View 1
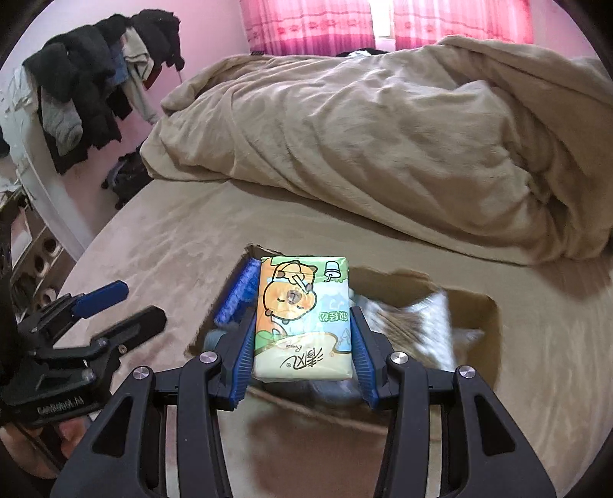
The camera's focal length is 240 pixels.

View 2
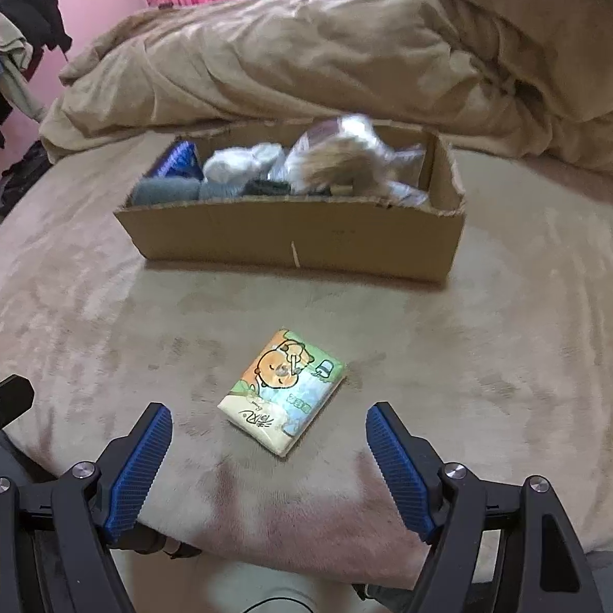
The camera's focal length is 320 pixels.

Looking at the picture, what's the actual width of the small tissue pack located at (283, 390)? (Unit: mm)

Best guess: 63 mm.

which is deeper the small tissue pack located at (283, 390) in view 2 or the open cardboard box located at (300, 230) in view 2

The open cardboard box lies farther out.

